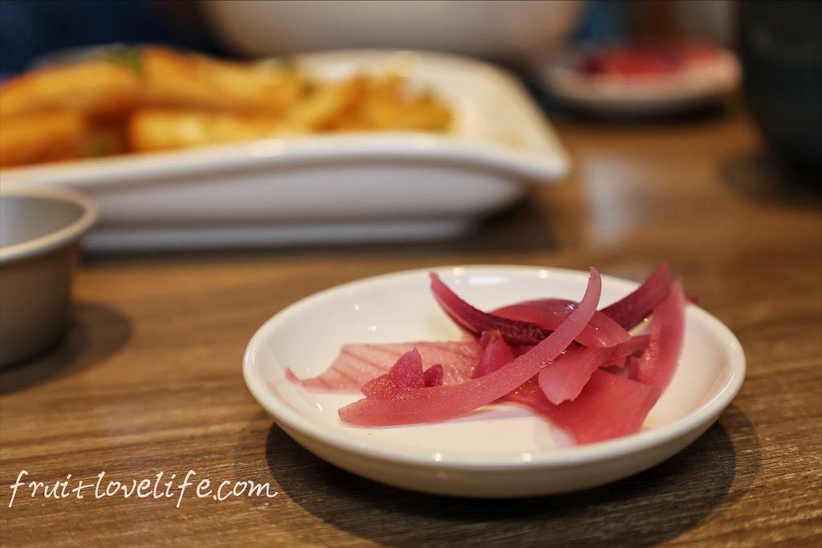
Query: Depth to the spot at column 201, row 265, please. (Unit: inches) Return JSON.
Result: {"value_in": 15.4}
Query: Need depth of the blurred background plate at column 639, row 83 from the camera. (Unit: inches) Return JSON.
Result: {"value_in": 23.4}
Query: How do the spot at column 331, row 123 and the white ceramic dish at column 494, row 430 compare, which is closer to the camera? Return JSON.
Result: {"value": "white ceramic dish at column 494, row 430"}
